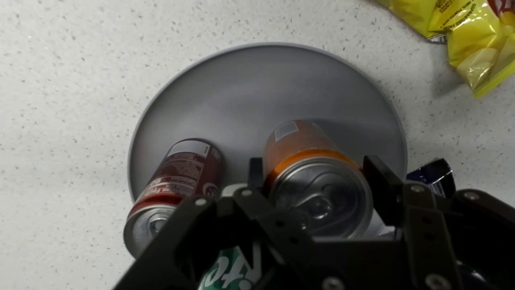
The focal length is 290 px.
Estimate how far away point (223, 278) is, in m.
0.22
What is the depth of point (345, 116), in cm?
26.9
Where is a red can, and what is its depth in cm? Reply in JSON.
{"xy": [188, 175], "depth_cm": 21.4}
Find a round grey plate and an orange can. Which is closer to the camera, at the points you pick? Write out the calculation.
Round grey plate: pixel (262, 85), depth ≈ 25.3 cm
Orange can: pixel (317, 187), depth ≈ 15.2 cm
Comparison: 15.2 < 25.3
Closer: orange can
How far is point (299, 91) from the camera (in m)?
0.26
